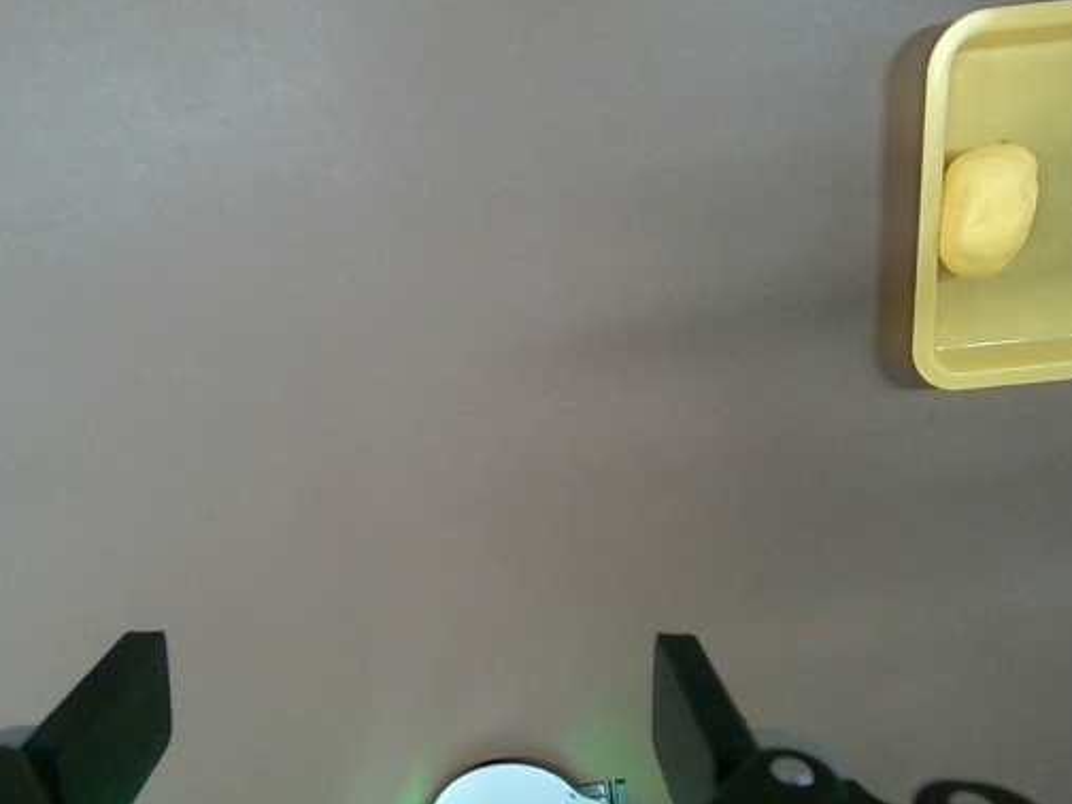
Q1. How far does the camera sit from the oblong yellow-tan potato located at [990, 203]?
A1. 55.6 centimetres.

